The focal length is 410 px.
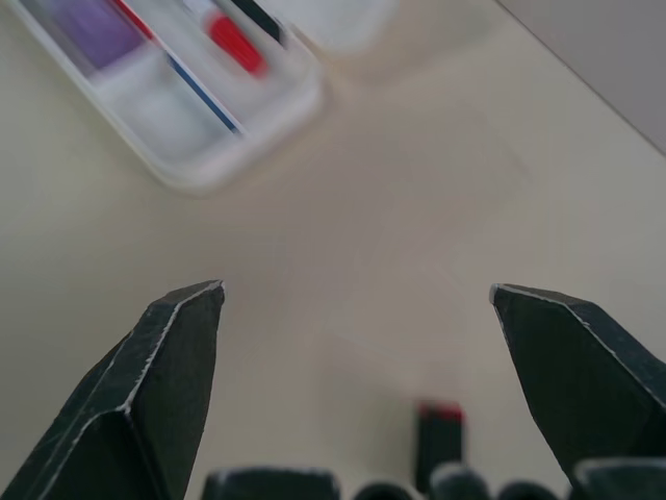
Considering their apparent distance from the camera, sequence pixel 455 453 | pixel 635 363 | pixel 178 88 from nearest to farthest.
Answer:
pixel 635 363 → pixel 455 453 → pixel 178 88

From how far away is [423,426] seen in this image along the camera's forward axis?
163mm

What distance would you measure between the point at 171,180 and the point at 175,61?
60 millimetres

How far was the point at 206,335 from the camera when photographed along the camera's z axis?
0.291 feet

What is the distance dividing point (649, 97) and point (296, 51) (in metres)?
0.194

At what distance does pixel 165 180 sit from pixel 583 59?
0.234 meters

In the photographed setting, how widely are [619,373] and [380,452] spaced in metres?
0.118

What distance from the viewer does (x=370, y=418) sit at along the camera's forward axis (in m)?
0.164

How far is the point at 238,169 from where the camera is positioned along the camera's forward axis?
0.189m

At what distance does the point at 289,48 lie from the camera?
208mm

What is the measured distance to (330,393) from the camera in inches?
6.47

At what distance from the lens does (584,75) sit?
0.738ft

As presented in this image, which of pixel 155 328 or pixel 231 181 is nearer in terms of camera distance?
pixel 155 328

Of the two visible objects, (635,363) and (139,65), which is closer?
(635,363)

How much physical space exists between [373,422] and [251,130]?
140mm

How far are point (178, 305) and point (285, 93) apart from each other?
0.152 m

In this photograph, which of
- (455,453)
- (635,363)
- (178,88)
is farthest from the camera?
(178,88)

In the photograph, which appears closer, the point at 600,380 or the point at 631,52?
the point at 600,380

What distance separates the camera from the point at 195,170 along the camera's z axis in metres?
0.190

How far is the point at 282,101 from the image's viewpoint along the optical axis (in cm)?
19.9

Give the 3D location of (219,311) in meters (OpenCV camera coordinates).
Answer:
(-0.027, 0.015, 0.102)

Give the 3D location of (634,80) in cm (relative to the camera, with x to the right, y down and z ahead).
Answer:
(17.0, -9.5, 22.5)

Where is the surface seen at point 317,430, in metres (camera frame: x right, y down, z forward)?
(-0.004, 0.070, 0.159)
